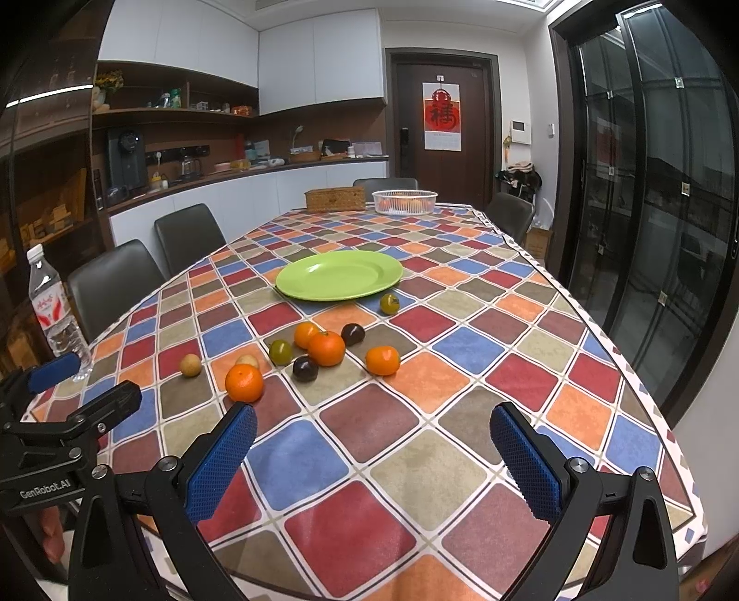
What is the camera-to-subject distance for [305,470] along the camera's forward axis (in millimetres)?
193

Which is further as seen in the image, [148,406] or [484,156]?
[484,156]

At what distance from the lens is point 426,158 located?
224.0 cm

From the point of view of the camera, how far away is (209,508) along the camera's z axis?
0.06 metres

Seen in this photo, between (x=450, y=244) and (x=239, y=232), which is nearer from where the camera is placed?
(x=450, y=244)

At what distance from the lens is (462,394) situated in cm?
25.8

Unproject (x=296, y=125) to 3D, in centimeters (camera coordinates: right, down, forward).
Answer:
(-67.1, -167.2, 200.2)

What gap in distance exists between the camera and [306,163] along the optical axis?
196.8 cm

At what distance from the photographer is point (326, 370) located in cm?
29.5

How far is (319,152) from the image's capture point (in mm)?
2042

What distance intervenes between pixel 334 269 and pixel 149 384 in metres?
0.38

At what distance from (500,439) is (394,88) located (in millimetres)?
2701

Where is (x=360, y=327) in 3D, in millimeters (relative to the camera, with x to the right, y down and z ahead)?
(-16, 10, 329)

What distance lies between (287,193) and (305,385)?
2.20 metres

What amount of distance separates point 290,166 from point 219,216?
88.8 cm

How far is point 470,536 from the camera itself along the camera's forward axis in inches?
5.52

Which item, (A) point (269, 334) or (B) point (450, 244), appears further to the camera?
(B) point (450, 244)
